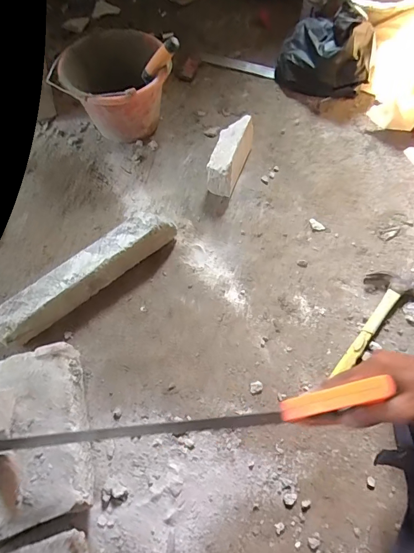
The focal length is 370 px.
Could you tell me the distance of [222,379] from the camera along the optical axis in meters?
0.668

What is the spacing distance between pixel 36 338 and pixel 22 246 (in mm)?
223

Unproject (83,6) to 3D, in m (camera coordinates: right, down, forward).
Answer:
(-0.434, -0.951, 1.309)

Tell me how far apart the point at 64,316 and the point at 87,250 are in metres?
0.141

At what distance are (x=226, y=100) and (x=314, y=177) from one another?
0.352 m

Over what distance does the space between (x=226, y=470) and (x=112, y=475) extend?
18.5 centimetres

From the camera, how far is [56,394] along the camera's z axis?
1.914ft

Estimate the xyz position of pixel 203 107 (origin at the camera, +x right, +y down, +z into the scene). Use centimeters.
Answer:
(-0.8, -45.6, 100.3)

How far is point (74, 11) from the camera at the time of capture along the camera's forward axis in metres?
1.285

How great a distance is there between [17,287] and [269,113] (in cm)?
77.0

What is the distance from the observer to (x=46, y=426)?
0.559 metres

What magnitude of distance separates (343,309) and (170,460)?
1.370ft

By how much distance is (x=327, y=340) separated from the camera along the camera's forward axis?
2.276 feet

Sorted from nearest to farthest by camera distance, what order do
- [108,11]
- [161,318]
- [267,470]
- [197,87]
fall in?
[267,470] < [161,318] < [197,87] < [108,11]

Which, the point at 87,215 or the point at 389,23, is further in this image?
the point at 389,23

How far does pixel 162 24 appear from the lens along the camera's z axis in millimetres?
1259

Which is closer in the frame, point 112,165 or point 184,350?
point 184,350

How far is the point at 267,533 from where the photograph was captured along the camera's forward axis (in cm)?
55.7

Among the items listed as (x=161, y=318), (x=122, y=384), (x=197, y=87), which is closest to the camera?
(x=122, y=384)

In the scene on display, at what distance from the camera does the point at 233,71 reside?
1.103m

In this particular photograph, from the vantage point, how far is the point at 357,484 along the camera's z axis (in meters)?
0.586

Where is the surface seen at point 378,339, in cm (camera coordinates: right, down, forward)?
(32.2, 11.8, 69.7)

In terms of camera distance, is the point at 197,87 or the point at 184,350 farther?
the point at 197,87
